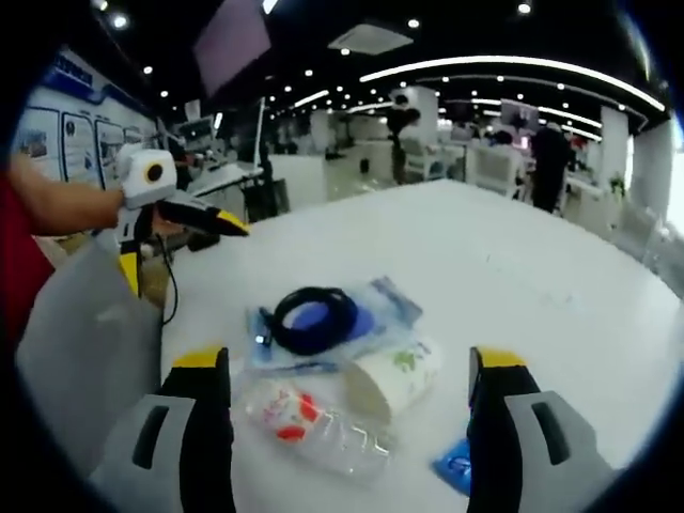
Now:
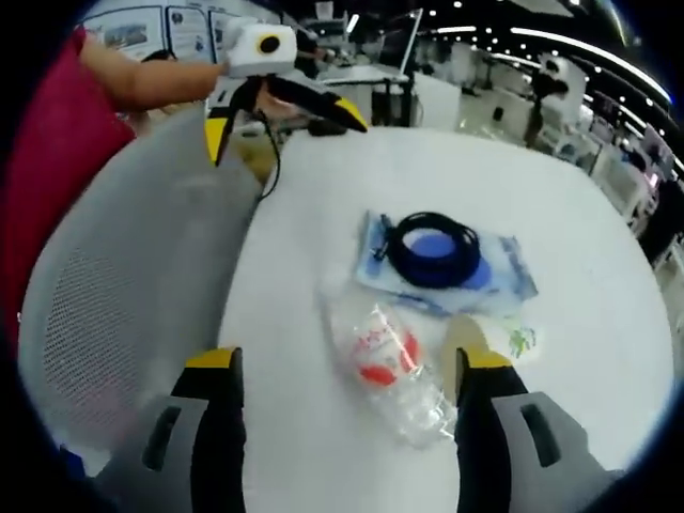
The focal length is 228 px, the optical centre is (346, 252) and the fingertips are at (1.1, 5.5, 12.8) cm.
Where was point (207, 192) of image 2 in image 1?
[119, 324]
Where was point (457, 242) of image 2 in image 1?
[330, 304]
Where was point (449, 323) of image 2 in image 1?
[344, 373]
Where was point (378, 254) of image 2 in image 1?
[265, 341]
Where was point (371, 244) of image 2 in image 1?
[256, 335]
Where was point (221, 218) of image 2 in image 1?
[133, 350]
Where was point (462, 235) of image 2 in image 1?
[332, 297]
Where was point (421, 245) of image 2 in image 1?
[300, 320]
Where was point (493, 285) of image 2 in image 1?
[378, 324]
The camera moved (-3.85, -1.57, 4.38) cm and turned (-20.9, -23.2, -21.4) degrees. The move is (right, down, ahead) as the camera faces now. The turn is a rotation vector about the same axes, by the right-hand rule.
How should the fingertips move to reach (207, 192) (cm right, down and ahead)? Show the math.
Match in image 1: (119, 324)
Lens distortion: too large to triangulate
Estimated depth ~ 25.0 cm
Right of the camera ~ -18.2 cm
Down from the camera ~ -7.8 cm
Offset = (right, down, depth) - fingertips = (-18.2, -7.8, 25.0) - (1.1, 5.5, 12.8) = (-19.3, -13.3, 12.2) cm
Between the fingers? no
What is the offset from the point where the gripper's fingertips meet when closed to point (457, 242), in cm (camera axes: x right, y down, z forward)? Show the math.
Match in image 1: (330, 304)
Lens distortion: too large to triangulate
Estimated depth ~ 25.2 cm
Right of the camera ~ 13.4 cm
Down from the camera ~ -1.2 cm
Offset = (right, down, depth) - fingertips = (13.4, -1.2, 25.2) - (1.1, 5.5, 12.8) = (12.3, -6.7, 12.4) cm
Between the fingers? no
